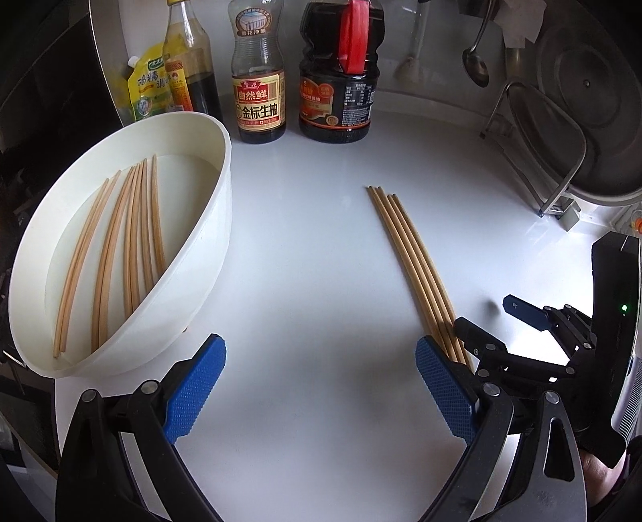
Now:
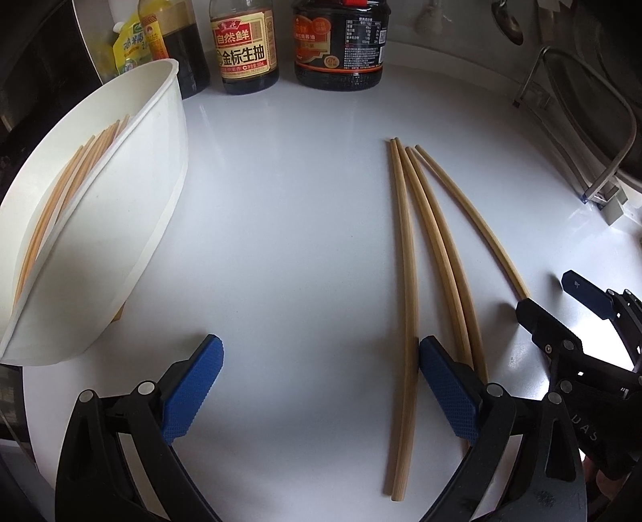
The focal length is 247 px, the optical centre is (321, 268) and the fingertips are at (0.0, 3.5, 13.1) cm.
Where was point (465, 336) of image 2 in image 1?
[448, 340]
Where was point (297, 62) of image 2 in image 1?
[302, 117]
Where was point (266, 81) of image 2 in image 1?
[276, 133]
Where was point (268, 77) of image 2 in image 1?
[278, 130]
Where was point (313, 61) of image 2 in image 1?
[317, 119]
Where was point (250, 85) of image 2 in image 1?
[264, 136]
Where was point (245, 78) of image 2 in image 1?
[261, 130]
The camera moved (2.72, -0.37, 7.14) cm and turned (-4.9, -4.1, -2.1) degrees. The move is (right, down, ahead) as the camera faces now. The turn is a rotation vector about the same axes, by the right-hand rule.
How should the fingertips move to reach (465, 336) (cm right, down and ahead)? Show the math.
Match in image 1: (448, 340)
Lens distortion: too large to triangulate
Estimated depth ~ 11.2 cm
Right of the camera ~ 7.7 cm
Down from the camera ~ 3.7 cm
Offset = (right, down, depth) - fingertips = (7.7, 3.7, 11.2) - (0.0, 3.5, 13.1) = (7.7, 0.2, -1.9) cm
Between the fingers? no
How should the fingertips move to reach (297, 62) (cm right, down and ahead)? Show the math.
Match in image 1: (302, 117)
Lens distortion: too large to triangulate
Estimated depth ~ 19.8 cm
Right of the camera ~ -2.6 cm
Down from the camera ~ -22.4 cm
Offset = (right, down, depth) - fingertips = (-2.6, -22.4, 19.8) - (0.0, 3.5, 13.1) = (-2.6, -25.9, 6.7) cm
Between the fingers? no
